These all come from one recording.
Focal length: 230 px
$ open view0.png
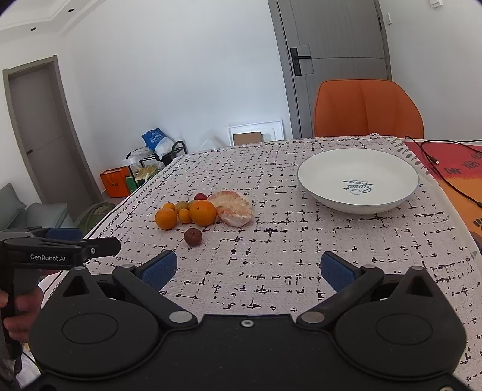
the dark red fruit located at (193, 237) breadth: 2.7 cm
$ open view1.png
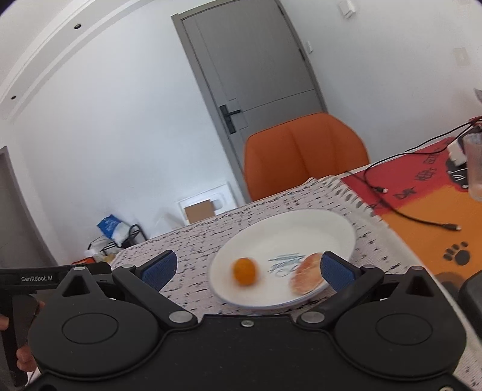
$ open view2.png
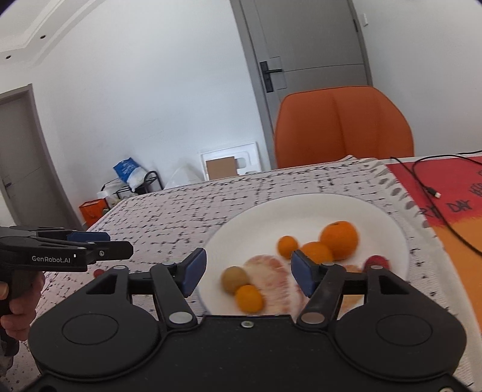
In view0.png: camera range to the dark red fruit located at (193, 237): 30.6 cm
